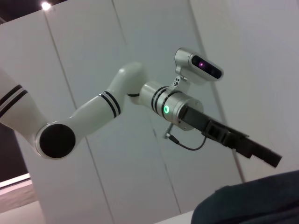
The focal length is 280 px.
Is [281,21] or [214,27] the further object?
[214,27]

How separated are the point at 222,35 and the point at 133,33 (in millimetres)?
551

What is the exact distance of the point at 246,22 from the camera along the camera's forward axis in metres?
0.929

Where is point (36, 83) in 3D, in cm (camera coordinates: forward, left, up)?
(159.3, 64.8, 16.7)

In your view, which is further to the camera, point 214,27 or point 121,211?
point 121,211

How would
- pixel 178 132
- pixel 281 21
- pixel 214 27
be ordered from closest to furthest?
pixel 281 21 < pixel 214 27 < pixel 178 132

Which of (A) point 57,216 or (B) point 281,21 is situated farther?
(A) point 57,216

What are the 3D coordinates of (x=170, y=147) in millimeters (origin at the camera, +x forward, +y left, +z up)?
(1519, -97, -184)

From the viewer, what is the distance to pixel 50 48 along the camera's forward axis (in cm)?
158.5

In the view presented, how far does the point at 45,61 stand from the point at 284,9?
1273mm

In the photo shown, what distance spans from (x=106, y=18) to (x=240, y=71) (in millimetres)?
825

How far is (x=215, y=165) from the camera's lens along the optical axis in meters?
1.479

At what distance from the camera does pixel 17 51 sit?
159.9cm

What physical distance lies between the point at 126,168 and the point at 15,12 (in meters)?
3.631

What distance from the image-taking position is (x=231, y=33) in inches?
41.98

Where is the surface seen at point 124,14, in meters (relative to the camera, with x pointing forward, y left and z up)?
(1.532, 0.152, 0.534)

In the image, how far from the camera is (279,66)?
81.9cm

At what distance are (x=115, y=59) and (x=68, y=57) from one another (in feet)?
0.881

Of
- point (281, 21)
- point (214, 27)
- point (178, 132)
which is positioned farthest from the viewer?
point (178, 132)

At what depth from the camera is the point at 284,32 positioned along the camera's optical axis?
750 mm

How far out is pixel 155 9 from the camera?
4.953ft

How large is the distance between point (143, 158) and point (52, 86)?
2.102 feet

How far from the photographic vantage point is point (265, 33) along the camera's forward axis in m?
0.840
